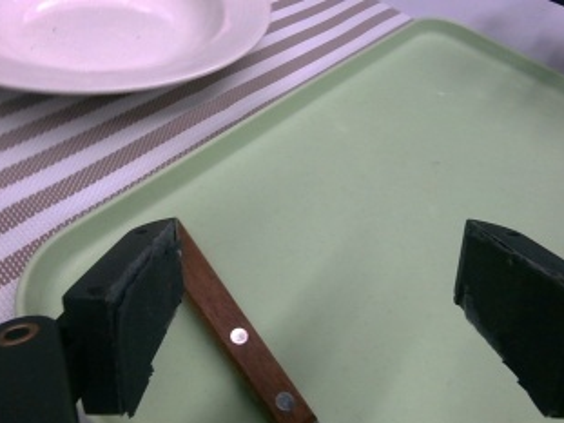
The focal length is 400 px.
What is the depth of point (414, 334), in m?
0.168
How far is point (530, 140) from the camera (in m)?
0.269
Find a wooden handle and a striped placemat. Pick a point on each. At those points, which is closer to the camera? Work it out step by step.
Wooden handle: at (234, 333), depth ~ 14.6 cm
Striped placemat: at (19, 158), depth ~ 19.1 cm
Comparison: 14.6 < 19.1
Answer: wooden handle
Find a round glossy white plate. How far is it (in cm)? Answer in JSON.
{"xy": [42, 46], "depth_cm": 23.7}
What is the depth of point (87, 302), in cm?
6.5
